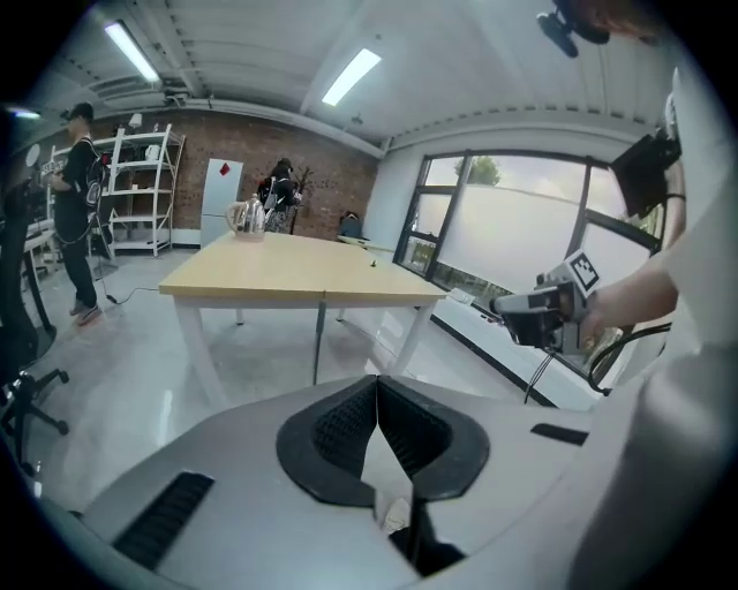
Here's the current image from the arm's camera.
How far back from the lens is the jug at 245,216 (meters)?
Approx. 0.68 m
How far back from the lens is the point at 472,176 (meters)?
Approx. 2.06 m
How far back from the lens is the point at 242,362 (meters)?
Approx. 0.90 m
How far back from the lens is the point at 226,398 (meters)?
Approx. 0.66 m
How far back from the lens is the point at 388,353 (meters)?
Approx. 1.44 m
